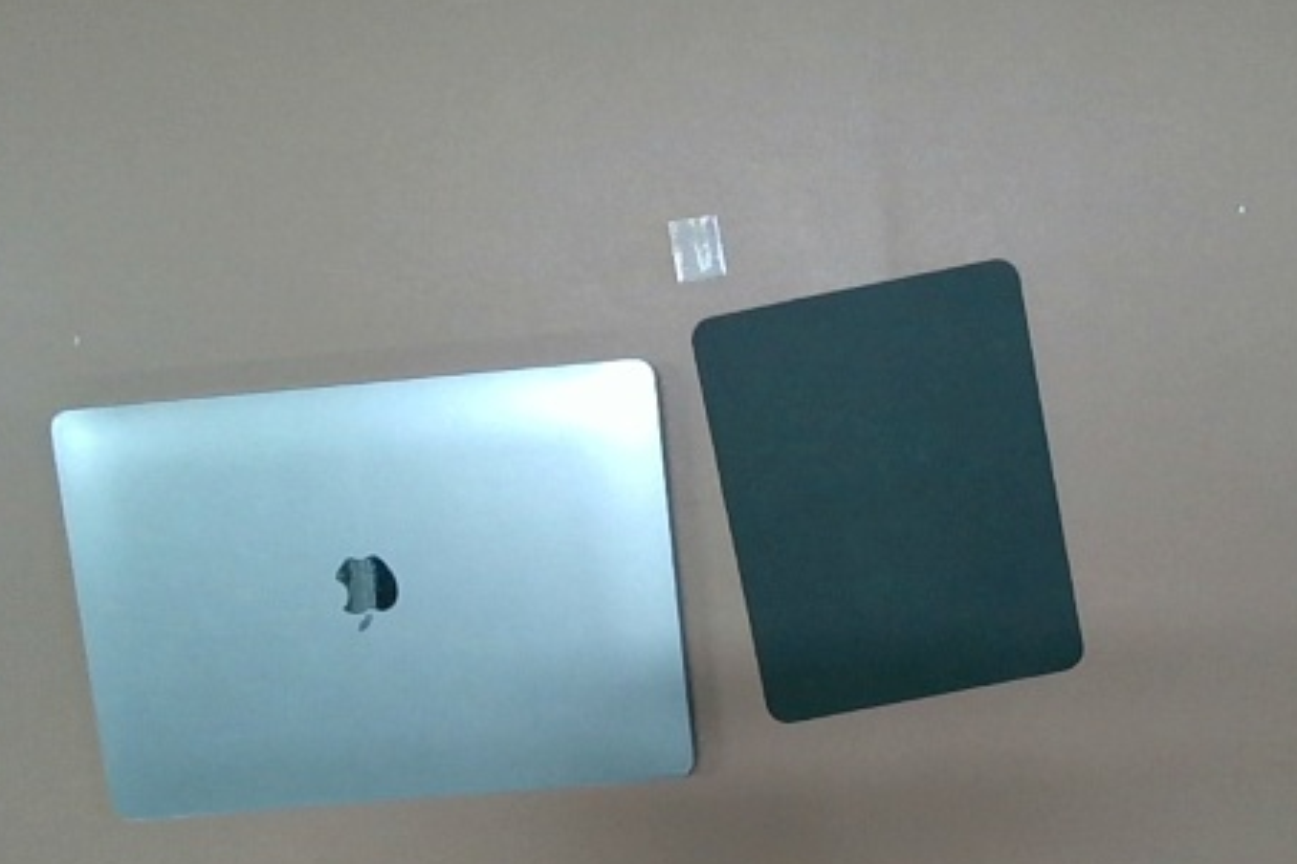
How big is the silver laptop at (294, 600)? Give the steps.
Real span ≈ 30.3 cm
Opposite edges: (80, 620), (672, 566)
Span in pixels = sqrt((672 - 80)^2 + (620 - 566)^2) = 594 px
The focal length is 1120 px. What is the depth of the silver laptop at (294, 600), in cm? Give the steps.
Depth = focal length * real span / span in pixels = 1120 * 30.3 / 594 = 57.1 cm
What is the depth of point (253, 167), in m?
0.542
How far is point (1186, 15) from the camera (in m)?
0.528
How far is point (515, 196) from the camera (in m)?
0.542
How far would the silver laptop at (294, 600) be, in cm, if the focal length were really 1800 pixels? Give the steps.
Depth = focal length * real span / span in pixels = 1800 * 30.3 / 594 = 91.8 cm
